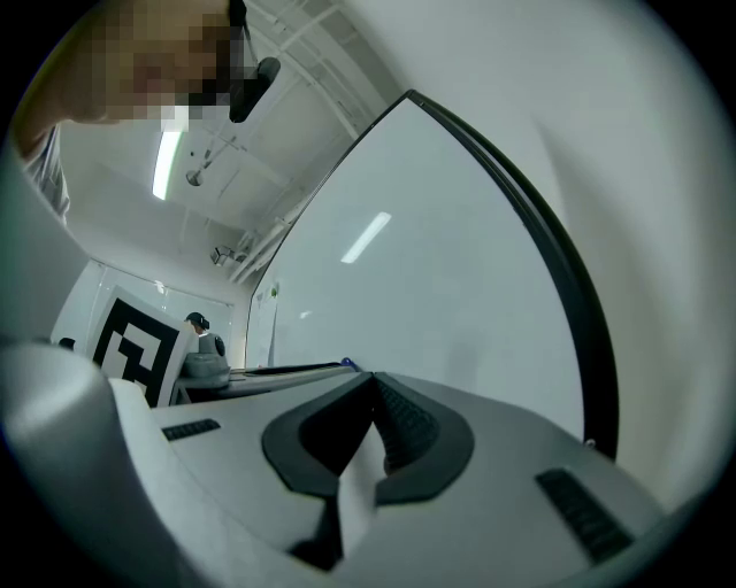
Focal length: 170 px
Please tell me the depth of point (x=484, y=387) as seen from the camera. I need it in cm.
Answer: 8.1 cm
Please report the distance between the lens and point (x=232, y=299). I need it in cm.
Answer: 269.5 cm
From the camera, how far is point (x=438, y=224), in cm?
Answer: 12.6 cm
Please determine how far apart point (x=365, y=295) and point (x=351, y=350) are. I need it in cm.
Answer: 5.8 cm
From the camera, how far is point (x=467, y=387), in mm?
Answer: 88 mm
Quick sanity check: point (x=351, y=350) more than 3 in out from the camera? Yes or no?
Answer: Yes
